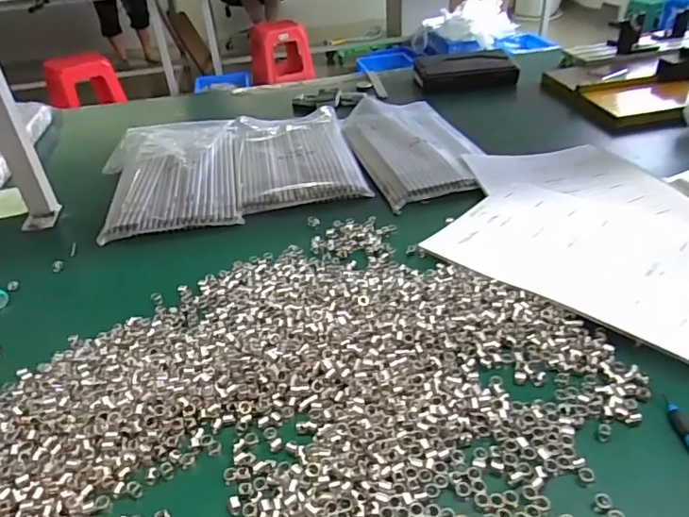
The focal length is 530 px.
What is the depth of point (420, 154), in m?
0.826
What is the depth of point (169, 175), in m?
0.785
